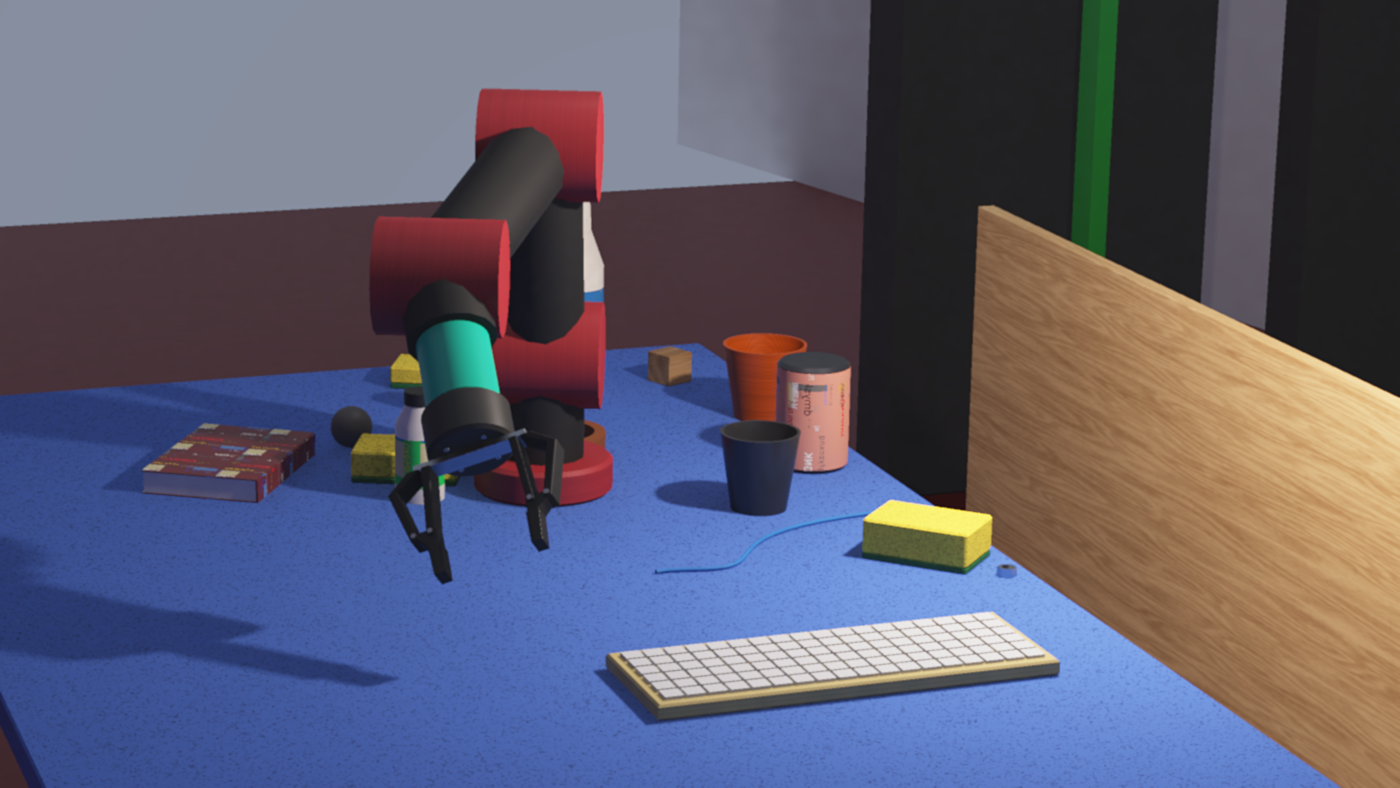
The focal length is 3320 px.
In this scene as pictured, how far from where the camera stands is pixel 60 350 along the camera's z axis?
655.5 cm

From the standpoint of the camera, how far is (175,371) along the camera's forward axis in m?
6.419

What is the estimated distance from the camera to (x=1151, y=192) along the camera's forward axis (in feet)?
18.776

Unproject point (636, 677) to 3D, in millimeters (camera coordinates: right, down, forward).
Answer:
(-52, 232, 2725)

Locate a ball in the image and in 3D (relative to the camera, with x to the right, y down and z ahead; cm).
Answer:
[350,425], at (-35.5, 3.2, 337.7)

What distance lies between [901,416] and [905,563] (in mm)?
2608

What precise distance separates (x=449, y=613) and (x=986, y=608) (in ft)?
1.560

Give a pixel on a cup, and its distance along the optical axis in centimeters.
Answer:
(759, 465), 318.0 centimeters

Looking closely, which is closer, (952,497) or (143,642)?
(143,642)

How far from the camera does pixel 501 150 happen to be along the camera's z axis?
3.043 meters

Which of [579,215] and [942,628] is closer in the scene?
[942,628]

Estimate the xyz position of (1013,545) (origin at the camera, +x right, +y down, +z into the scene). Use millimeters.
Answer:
(369, 178, 3915)

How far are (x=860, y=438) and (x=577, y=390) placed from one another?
261.5cm

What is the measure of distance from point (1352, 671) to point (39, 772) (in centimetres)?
132.1

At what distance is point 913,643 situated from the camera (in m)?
2.809

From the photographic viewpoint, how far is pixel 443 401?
282.1 centimetres

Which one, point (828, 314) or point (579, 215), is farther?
point (828, 314)

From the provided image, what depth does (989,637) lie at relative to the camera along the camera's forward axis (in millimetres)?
2827

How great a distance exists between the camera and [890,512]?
3.091 m
